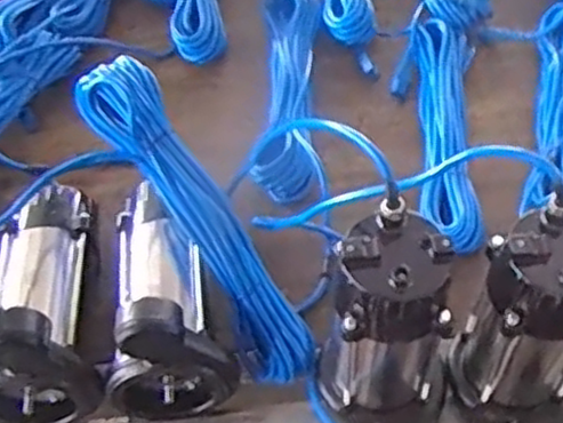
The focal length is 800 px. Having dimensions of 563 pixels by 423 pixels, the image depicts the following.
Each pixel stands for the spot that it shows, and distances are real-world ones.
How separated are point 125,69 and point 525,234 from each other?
0.40 metres

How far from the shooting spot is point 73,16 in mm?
1052

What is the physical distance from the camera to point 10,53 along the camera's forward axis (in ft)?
3.19

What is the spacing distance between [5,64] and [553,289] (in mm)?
693

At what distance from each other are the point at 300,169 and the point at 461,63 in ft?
0.85

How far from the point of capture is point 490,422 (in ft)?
2.36

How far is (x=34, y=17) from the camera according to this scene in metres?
1.02

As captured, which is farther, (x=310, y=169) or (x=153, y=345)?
(x=310, y=169)

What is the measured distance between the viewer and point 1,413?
0.75 m

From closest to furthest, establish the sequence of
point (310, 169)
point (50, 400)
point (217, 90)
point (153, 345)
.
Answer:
point (153, 345) → point (50, 400) → point (310, 169) → point (217, 90)

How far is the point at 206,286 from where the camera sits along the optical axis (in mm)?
778

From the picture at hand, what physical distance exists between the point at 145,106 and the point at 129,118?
19mm

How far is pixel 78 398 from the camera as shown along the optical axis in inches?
28.83

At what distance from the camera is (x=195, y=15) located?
1055mm

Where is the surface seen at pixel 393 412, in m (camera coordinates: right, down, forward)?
(0.103, 0.184, 0.725)

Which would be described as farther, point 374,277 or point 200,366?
point 200,366

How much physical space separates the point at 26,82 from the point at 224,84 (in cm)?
23.9

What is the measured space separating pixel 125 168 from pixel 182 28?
0.21 metres

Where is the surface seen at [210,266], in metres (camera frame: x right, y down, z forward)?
(-0.069, 0.054, 0.782)

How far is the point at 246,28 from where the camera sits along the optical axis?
108.1 centimetres

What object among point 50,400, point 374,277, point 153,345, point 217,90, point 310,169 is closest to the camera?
point 374,277

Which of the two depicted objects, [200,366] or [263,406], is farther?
[263,406]

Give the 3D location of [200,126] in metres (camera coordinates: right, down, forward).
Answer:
(-0.101, -0.106, 1.002)
